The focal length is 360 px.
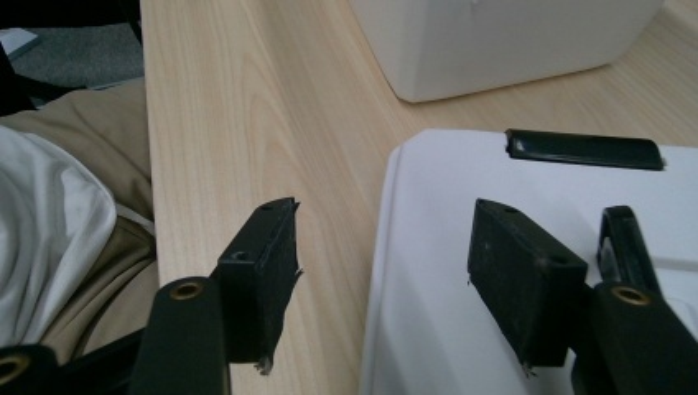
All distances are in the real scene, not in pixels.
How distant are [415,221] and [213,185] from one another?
0.115m

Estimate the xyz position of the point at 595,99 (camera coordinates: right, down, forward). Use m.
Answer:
(0.158, -0.062, 0.227)

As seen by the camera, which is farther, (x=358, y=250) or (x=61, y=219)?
(x=61, y=219)

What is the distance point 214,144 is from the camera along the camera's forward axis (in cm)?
21.5

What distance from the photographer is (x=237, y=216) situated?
0.619 ft

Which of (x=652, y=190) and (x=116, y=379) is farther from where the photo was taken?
(x=652, y=190)

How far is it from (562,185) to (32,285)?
31.9 centimetres

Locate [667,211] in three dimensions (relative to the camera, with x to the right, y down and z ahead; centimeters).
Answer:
(13.9, 0.6, 15.5)

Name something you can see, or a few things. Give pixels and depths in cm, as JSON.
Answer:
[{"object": "black latch", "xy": [585, 147], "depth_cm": 17.0}]

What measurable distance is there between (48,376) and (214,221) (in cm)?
13.5

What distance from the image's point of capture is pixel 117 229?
0.934 feet

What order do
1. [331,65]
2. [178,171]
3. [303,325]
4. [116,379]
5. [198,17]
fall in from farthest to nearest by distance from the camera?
[198,17]
[331,65]
[178,171]
[303,325]
[116,379]

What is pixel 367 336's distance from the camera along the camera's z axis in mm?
141

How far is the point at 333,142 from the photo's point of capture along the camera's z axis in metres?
0.214

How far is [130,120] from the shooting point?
33.4 centimetres

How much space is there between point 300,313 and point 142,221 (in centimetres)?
21.4

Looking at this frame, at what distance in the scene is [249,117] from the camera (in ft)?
0.739

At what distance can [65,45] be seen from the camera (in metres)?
1.260
